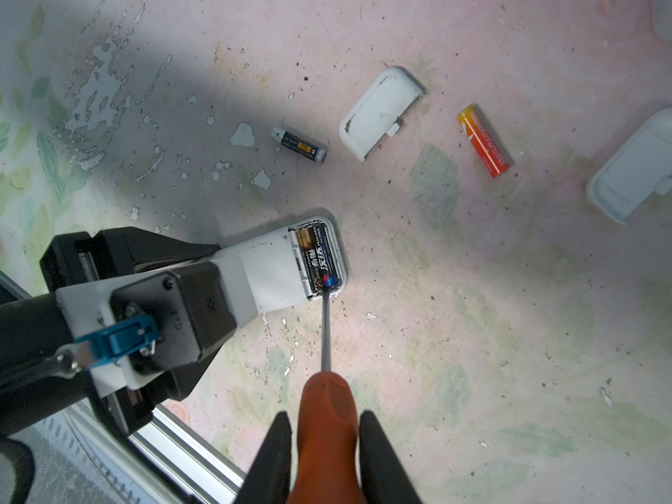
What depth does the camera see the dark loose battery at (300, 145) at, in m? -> 0.204 meters
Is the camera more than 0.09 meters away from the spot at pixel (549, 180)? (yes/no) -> yes
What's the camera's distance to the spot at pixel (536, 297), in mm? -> 188 millimeters
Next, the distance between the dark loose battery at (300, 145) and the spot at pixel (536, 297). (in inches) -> 7.2 inches
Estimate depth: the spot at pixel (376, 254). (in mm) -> 208 millimeters
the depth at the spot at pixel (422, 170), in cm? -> 19.7 centimeters
